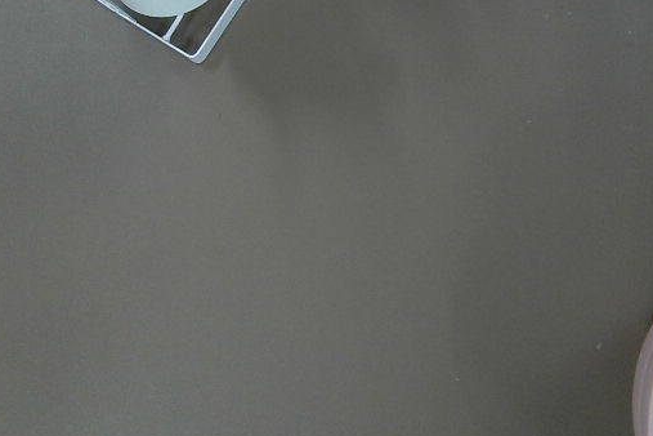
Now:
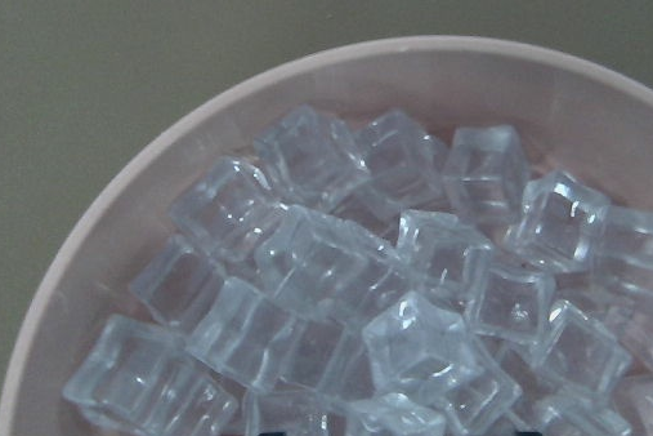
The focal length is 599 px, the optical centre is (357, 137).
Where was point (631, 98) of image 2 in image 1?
out of view
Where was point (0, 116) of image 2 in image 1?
[550, 153]
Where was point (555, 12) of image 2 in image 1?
out of view
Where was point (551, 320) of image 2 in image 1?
out of view
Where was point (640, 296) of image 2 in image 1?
out of view
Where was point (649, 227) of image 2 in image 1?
out of view
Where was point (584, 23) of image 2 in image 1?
out of view
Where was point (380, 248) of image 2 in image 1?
out of view
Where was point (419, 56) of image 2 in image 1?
out of view
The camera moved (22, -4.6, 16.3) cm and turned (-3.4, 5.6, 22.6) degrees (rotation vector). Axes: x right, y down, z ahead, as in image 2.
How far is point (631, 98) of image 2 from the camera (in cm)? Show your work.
Same point in image 1: out of view, so can't triangulate
Depth ≈ 14.1 cm
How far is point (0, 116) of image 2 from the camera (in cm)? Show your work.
Same point in image 1: (550, 153)
Lens distortion: small
With the camera's turn undone = (550, 153) rotated by (3.4, -5.6, -22.6) degrees = (474, 56)
Disparity in x = 474 - 0 = 474 px
Pixels from centre = 474 - 357 = 117 px
Depth = (focal length × move right - pixels from centre × move ahead) / disparity = (599 × 22 - 117 × 16.3) / 474 = (13178 - 1907.1) / 474 = 11270.9 / 474 = 23.8 cm
